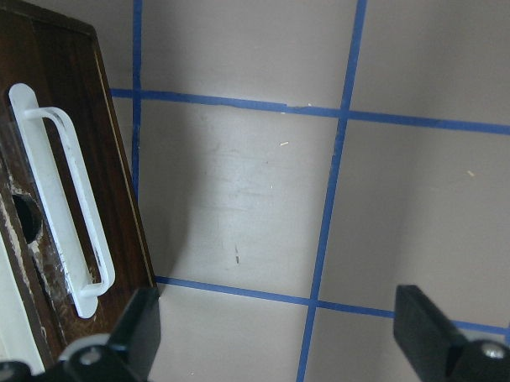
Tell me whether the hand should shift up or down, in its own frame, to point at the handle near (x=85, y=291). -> down
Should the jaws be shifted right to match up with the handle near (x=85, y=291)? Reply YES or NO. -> NO
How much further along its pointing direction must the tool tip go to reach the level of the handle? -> approximately 0.166 metres
